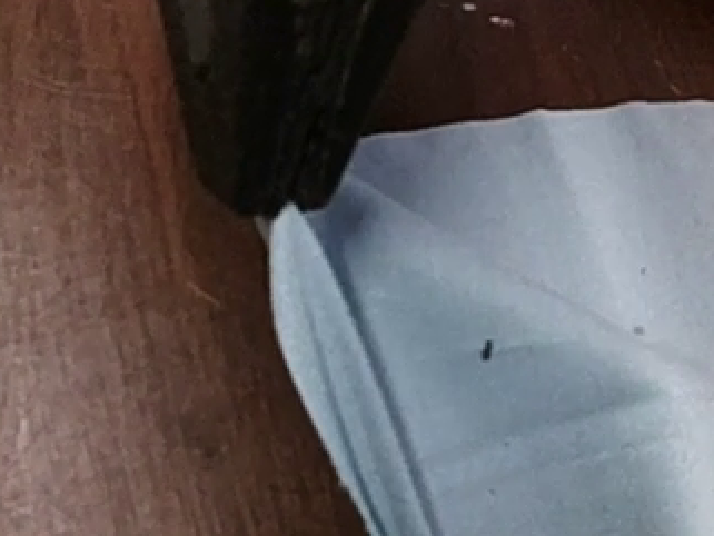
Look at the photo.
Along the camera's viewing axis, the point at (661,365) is 0.114 m out.
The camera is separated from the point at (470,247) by 0.120 m.
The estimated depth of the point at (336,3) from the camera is 0.067 m.
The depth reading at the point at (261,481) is 0.102 m.
